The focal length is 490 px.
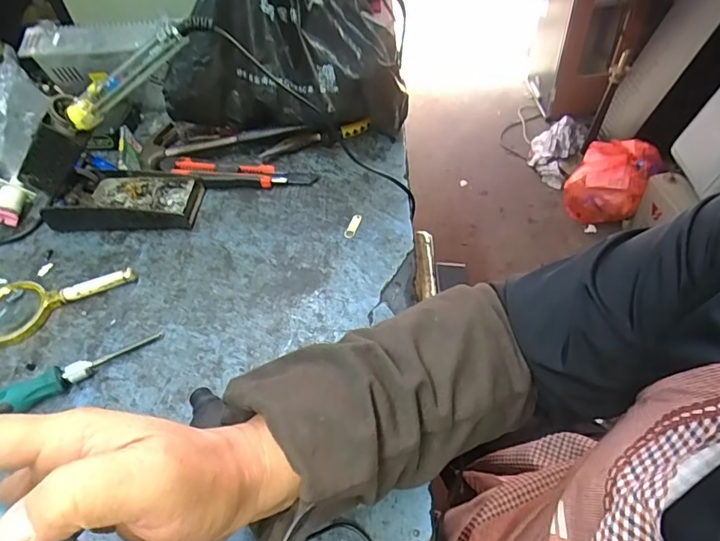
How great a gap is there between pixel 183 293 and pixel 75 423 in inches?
10.52

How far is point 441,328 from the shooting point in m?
0.347

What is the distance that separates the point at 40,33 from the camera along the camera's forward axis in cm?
63.2

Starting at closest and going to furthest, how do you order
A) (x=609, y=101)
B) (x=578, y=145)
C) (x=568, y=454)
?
(x=568, y=454) < (x=609, y=101) < (x=578, y=145)

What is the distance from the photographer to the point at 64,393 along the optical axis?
41.9cm

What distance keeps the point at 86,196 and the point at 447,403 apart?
472 millimetres

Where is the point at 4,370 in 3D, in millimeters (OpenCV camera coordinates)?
(-322, 90, 443)

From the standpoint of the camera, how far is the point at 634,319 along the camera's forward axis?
29.0 centimetres

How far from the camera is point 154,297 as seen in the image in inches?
19.05

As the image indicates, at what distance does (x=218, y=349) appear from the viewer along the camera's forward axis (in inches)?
17.24

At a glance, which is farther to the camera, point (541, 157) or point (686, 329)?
point (541, 157)

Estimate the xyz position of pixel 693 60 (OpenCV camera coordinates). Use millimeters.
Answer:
(1033, -651, 1513)

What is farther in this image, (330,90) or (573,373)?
(330,90)

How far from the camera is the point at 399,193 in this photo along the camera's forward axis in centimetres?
55.1

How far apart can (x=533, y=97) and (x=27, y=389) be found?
2373 millimetres

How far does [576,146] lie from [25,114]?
1.852 metres

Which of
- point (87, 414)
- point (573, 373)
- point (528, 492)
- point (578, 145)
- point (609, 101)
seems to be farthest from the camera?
point (578, 145)

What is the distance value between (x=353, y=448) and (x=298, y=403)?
0.132 feet

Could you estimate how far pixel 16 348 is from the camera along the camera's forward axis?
459mm

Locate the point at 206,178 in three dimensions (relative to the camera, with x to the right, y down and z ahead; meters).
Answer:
(-0.182, -0.109, 0.580)

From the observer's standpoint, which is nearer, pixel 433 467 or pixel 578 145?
pixel 433 467

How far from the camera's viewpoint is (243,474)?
24.2 centimetres

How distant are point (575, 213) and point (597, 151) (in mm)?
208
